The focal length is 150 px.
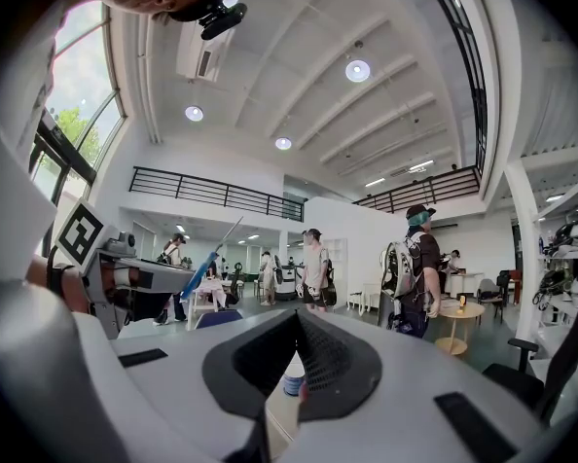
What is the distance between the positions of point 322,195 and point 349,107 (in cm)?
441.3

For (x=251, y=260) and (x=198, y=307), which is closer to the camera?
(x=198, y=307)

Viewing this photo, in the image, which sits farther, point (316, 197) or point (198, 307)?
point (316, 197)

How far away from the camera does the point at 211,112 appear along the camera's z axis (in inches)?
160.39

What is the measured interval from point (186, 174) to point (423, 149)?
30.951 ft

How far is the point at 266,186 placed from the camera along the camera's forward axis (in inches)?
213.43

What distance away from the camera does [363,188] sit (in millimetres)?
8305

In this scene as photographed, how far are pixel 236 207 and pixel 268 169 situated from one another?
6.732 feet

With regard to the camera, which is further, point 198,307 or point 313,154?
point 313,154

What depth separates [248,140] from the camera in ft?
17.294

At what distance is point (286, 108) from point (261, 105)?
34.30 inches

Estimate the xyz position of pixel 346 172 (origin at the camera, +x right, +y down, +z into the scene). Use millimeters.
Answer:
(3059, -3174, 7224)

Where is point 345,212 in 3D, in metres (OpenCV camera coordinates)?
(1.680, -0.571, 4.143)

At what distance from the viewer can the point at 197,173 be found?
4217mm

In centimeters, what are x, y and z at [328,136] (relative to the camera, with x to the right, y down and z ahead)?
(162.3, -404.6, 551.1)

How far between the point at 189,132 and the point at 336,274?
22.372ft

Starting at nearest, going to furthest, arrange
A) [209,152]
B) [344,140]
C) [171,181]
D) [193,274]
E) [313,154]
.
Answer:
[193,274] → [171,181] → [209,152] → [344,140] → [313,154]

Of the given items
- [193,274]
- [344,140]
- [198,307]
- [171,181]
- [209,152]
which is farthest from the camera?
[344,140]

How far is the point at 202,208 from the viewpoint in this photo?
13.227ft

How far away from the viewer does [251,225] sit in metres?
4.730

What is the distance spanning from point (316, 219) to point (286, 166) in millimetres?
2745

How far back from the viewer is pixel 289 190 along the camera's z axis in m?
7.019

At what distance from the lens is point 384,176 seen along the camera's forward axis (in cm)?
675.9
